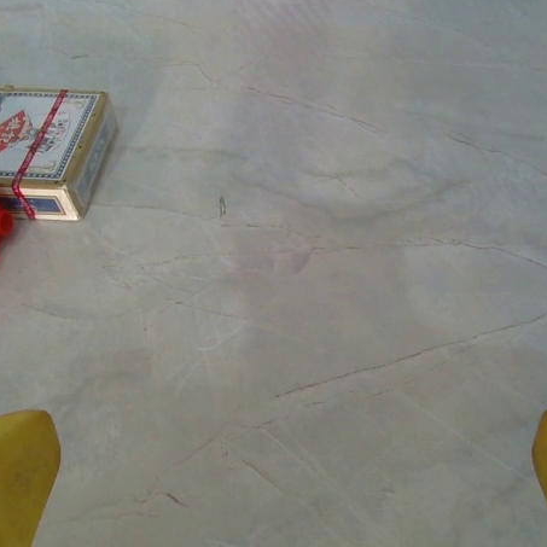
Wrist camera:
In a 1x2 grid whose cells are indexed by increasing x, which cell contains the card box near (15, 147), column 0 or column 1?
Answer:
Column 0
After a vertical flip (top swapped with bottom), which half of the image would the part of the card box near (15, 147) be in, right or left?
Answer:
Left
